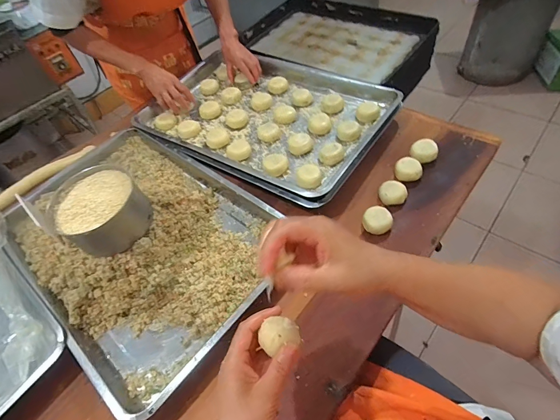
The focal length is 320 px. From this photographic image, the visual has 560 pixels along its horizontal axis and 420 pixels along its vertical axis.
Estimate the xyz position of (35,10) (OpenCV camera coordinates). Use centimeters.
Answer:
(-53.0, -43.4, 69.6)

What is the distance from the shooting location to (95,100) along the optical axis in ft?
6.991

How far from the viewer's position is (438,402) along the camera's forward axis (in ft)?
1.482

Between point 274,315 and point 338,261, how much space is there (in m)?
0.119

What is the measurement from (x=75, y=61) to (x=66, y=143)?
84.1 cm

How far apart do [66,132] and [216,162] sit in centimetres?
203.8

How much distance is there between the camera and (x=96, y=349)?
20.23 inches

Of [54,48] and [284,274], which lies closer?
[284,274]

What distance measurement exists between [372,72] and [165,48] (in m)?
0.646

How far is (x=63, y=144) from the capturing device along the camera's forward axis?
2150 mm

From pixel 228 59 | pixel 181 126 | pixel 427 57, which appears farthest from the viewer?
pixel 427 57

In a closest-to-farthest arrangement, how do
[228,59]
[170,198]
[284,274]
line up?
[284,274] → [170,198] → [228,59]

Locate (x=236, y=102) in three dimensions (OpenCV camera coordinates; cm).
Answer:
(-11.8, -29.5, 87.7)

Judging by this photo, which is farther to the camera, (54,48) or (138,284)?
(54,48)

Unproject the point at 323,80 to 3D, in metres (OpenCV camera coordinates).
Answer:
(0.116, -0.348, 0.858)

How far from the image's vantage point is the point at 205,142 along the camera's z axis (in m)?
0.792

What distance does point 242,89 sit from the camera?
0.913 m

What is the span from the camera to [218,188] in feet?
2.326

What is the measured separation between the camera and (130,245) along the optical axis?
54.0 centimetres

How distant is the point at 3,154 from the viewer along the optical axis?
64.97 inches

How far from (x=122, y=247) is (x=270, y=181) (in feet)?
0.954

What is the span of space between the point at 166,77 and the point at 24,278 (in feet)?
1.806

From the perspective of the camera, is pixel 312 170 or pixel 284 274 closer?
pixel 284 274
